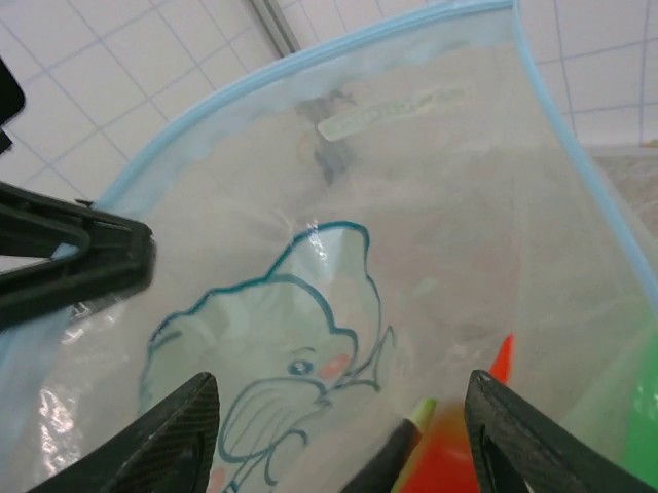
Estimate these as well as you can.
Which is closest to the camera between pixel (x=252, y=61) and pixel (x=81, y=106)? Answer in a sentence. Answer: In this photo, of pixel (x=252, y=61) and pixel (x=81, y=106), the one closer to the camera is pixel (x=81, y=106).
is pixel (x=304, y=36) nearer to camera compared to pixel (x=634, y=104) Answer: No
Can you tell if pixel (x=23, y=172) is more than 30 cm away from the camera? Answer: Yes
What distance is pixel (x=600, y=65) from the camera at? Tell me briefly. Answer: Looking through the camera, pixel (x=600, y=65) is about 44.4 cm away.
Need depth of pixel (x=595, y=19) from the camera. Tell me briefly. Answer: The depth of pixel (x=595, y=19) is 41.7 cm.
